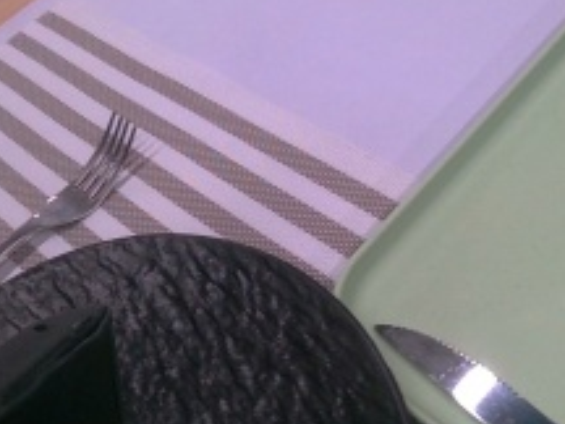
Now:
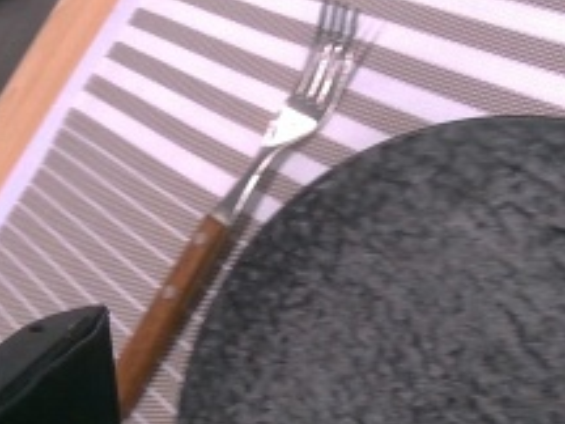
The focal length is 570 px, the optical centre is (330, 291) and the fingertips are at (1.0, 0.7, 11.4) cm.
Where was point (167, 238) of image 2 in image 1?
out of view
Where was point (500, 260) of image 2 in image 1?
[186, 355]
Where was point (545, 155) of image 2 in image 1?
[239, 276]
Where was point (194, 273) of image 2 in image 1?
out of view
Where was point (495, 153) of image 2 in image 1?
[202, 266]
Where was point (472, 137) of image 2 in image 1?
[190, 250]
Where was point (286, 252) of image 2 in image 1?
[6, 319]
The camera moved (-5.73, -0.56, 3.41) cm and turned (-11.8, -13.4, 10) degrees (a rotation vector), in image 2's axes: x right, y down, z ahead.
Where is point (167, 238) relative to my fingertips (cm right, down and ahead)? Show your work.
In image 1: out of view, so can't triangulate
Depth ≈ 26.7 cm
Right of the camera = (x − centre x) × depth ÷ focal length = (167 − 330) × 26.7 ÷ 570 = -7.6 cm
Down from the camera = (y − centre y) × depth ÷ focal length = (238 − 291) × 26.7 ÷ 570 = -2.5 cm
Offset = (right, down, depth) − fingertips = (-7.6, -2.5, 26.7) − (1.0, 0.7, 11.4) = (-8.6, -3.2, 15.3) cm
Between the fingers? no
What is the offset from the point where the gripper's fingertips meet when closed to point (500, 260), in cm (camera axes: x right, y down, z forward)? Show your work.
In image 1: (186, 355)
Lens distortion: small
With the camera's turn undone = (186, 355) rotated by (11.8, 13.4, -10) degrees = (325, 249)
Shift in x = 325 − 500 = -175 px
Pixels from centre = 325 − 330 = -5 px
Depth = (focal length × move right − pixels from centre × move ahead) ÷ shift = (570 × (-5.73) − (-5) × 3.41) ÷ (-175) = (-3266.1 − (-17.05)) ÷ (-175) = -3249.05 ÷ (-175) = 18.6 cm
Right of the camera = (x − centre x) × depth ÷ focal length = (500 − 330) × 18.6 ÷ 570 = 5.5 cm
Down from the camera = (y − centre y) × depth ÷ focal length = (260 − 291) × 18.6 ÷ 570 = -1.0 cm
Offset = (right, down, depth) − fingertips = (5.5, -1.0, 18.6) − (1.0, 0.7, 11.4) = (4.5, -1.7, 7.2) cm
Between the fingers? no
